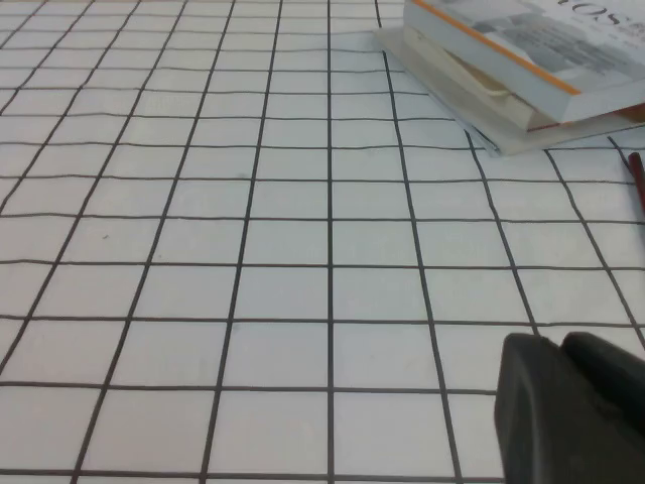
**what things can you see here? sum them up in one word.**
books

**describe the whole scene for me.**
a white surface with a grid of thin black lines fills most of the view. a small stack of books sits at the top right, with part of a thin dark red object near the right edge. something dark, likely part of the gripper, pokes in at the bottom right.

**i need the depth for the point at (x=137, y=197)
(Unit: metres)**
0.374m

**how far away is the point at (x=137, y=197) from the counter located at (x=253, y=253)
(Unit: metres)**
0.091m

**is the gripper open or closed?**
i can't tell for sure, since only a dark part of it shows at the bottom right corner.

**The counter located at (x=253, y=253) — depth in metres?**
0.334m

